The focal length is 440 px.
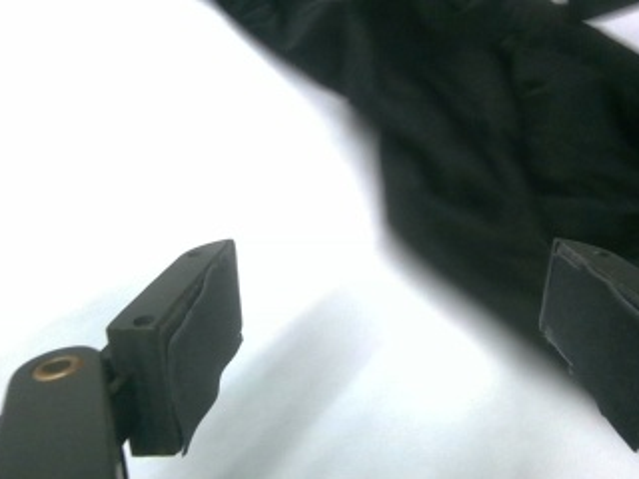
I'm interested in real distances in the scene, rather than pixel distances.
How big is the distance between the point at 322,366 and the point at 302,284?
0.03 meters

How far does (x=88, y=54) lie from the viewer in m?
0.21

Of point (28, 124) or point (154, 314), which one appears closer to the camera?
point (154, 314)

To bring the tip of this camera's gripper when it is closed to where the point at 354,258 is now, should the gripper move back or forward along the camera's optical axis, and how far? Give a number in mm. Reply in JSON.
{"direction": "forward", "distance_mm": 57}

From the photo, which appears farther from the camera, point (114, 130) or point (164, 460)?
point (114, 130)

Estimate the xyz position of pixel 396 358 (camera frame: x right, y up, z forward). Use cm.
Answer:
(2.7, -4.1, 14.9)

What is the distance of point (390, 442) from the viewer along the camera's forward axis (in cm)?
13.3

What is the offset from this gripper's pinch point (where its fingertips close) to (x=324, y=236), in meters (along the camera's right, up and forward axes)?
(-0.015, 0.009, 0.060)

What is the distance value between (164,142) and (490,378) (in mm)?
159

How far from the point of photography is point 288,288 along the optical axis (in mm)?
158

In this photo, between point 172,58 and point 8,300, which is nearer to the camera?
point 8,300

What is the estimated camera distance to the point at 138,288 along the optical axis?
0.15m

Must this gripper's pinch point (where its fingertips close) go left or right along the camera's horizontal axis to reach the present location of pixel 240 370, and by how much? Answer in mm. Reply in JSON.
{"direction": "left", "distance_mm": 42}

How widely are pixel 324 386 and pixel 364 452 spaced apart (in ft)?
0.07

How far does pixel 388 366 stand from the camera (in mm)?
146

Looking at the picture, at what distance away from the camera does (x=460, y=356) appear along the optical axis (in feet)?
0.50

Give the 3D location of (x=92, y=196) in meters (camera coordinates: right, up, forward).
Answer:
(-0.085, 0.016, 0.168)

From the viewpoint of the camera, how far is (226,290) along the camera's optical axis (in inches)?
3.63

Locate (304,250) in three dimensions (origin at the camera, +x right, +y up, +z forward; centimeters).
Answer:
(-0.5, -0.4, 16.8)

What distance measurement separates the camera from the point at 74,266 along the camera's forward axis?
6.00 inches

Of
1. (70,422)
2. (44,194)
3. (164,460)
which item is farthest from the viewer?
(44,194)

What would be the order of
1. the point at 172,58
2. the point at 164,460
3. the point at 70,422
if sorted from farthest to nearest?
the point at 172,58 → the point at 164,460 → the point at 70,422

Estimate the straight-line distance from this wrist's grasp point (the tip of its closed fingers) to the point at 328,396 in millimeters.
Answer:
51

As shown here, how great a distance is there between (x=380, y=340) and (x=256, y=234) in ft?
0.20

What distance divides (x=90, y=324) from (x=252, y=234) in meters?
0.06

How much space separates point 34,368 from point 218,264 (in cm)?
3.5

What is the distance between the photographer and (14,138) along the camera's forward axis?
0.18m
